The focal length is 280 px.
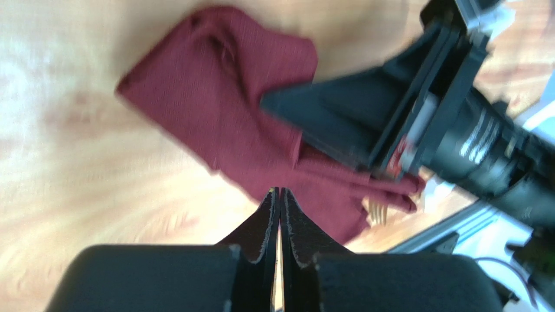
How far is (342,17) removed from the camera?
221mm

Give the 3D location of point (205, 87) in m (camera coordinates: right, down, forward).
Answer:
(-0.049, -0.045, 0.180)

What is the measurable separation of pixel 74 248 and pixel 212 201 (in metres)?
0.097

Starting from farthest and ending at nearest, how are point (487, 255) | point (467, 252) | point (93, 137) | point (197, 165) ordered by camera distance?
point (487, 255)
point (467, 252)
point (197, 165)
point (93, 137)

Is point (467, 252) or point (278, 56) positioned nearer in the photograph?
point (278, 56)

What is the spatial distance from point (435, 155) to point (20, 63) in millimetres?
228

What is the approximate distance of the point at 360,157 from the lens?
16.5cm

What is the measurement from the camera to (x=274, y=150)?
21.2 centimetres

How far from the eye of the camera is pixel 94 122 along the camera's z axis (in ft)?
0.536

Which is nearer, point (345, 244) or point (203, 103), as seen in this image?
point (203, 103)

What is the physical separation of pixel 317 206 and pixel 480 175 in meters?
0.160

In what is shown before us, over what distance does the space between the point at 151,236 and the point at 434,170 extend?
0.207 metres

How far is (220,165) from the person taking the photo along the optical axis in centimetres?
20.8

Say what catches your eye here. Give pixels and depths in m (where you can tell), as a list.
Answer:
- napkin [222,97]: 0.188 m
- fork [376,209]

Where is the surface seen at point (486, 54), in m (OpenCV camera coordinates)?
(0.112, -0.057, 0.152)

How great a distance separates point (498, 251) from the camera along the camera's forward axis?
71.0 centimetres

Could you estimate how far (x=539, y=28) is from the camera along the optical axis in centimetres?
39.4

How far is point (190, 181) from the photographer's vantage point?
21.1 centimetres
